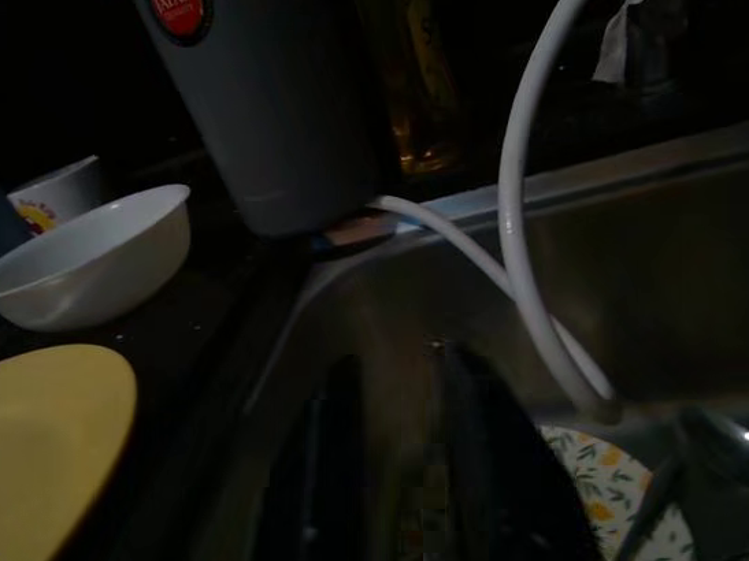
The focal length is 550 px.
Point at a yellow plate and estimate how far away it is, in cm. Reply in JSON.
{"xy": [21, 439], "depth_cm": 24.7}
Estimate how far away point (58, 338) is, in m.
0.363
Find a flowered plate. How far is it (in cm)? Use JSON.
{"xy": [611, 480], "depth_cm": 36.8}
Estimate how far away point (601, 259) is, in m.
0.357
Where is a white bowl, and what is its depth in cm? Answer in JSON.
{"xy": [75, 277], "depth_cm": 31.4}
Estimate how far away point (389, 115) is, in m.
0.395
